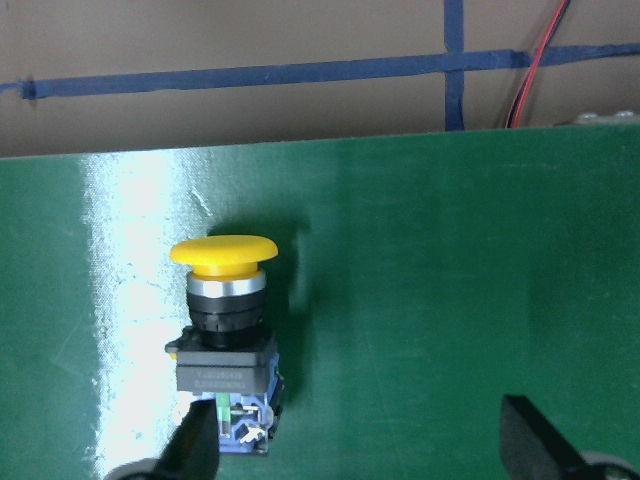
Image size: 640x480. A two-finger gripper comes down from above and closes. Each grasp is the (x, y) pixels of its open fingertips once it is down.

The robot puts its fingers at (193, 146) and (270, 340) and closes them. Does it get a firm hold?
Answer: No

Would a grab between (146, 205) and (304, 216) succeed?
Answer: No

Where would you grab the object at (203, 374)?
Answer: [[150, 336], [304, 339]]

